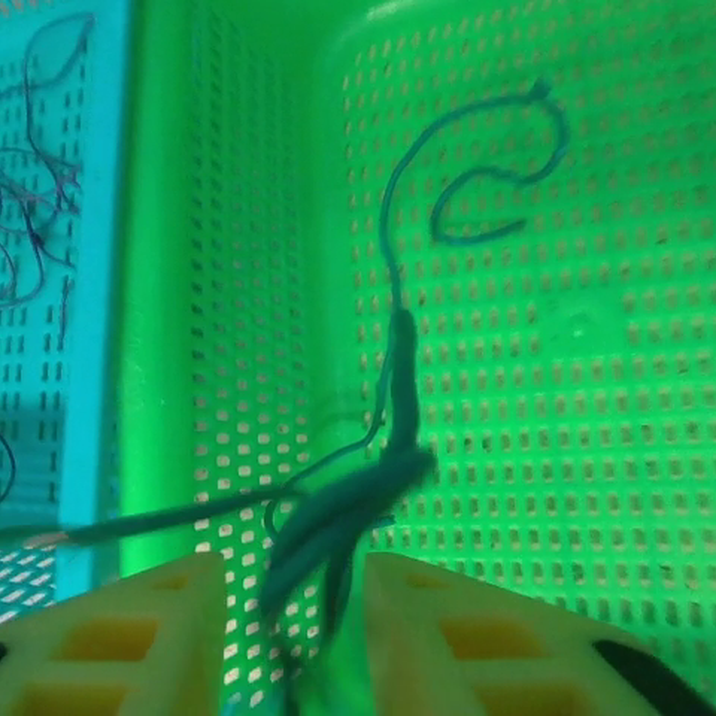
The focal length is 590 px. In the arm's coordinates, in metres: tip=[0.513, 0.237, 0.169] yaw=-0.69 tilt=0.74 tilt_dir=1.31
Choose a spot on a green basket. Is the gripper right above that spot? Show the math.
Green basket: at (552, 478)
Where the gripper would land: (424, 522)
Gap right in the image: about 0.046 m
Gap up in the image: about 0.016 m
Image right, in the arm's axes = (cos(yaw), sin(yaw)) = (cos(-0.69), sin(-0.69)) = (0.771, -0.637)
Image up, in the arm's axes = (-sin(yaw), cos(yaw)) = (0.637, 0.771)
Move = gap right * image right + gap up * image up = 0.046 * (0.771, -0.637) + 0.016 * (0.637, 0.771) = (0.046, -0.017) m
New position = tip + move = (0.513, 0.237) + (0.046, -0.017) = (0.559, 0.220) m
Length of the move = sqrt(0.046^2 + (-0.017)^2) = 0.049 m
Lined up (within 0.02 m)? 0.049 >= 0.02, so no
